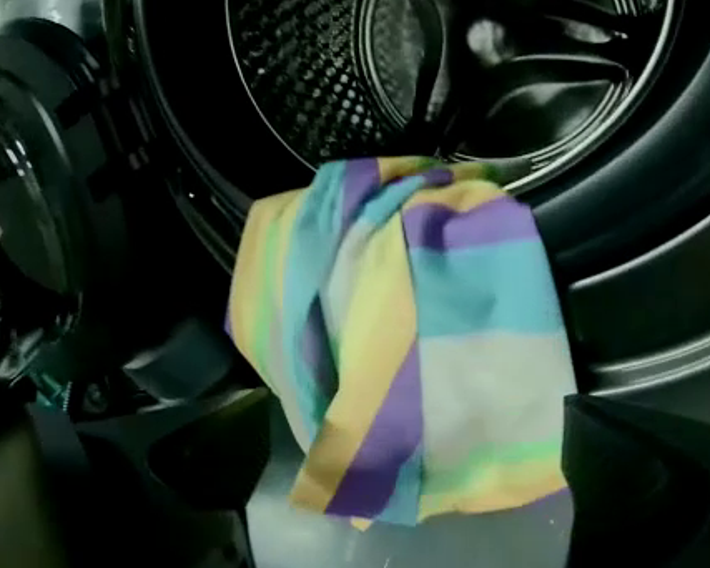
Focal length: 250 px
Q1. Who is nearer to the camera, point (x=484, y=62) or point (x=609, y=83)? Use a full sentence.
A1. Of point (x=609, y=83) and point (x=484, y=62), the one nearer the lens is point (x=609, y=83).

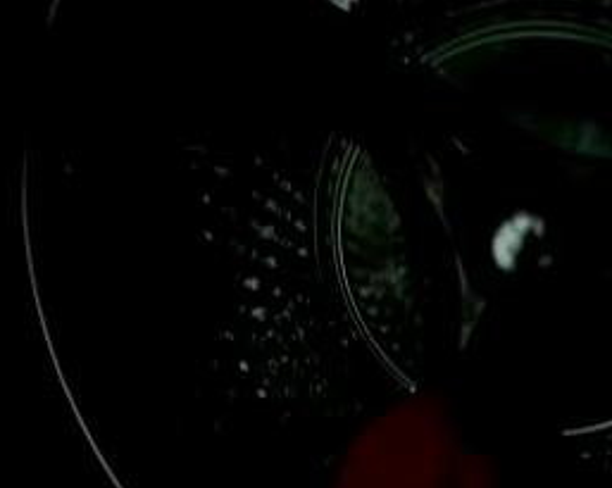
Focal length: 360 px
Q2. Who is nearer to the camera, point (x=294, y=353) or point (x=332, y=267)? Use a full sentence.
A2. Of point (x=332, y=267) and point (x=294, y=353), the one nearer the lens is point (x=294, y=353).

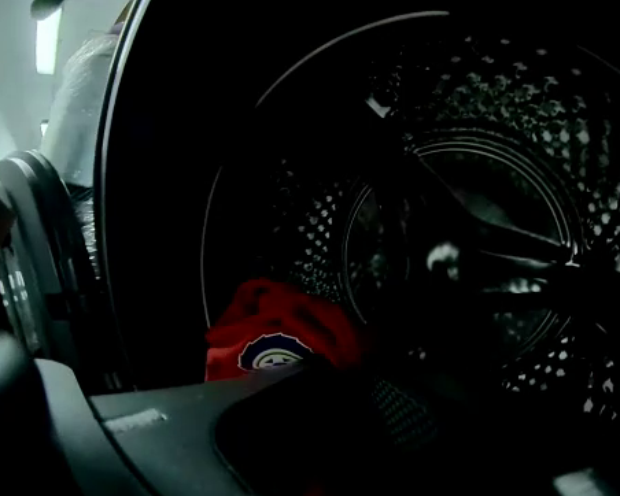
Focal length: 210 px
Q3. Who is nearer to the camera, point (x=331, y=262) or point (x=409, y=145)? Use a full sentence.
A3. Of point (x=409, y=145) and point (x=331, y=262), the one nearer the lens is point (x=409, y=145).

